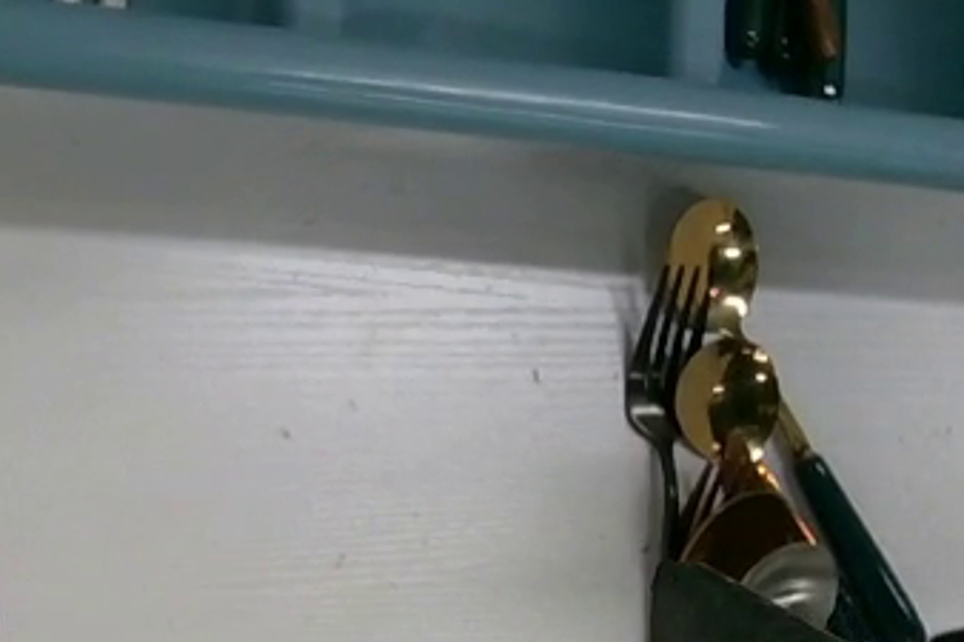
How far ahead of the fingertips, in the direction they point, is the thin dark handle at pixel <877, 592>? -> 0.135 metres
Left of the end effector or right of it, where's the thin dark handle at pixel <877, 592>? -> right
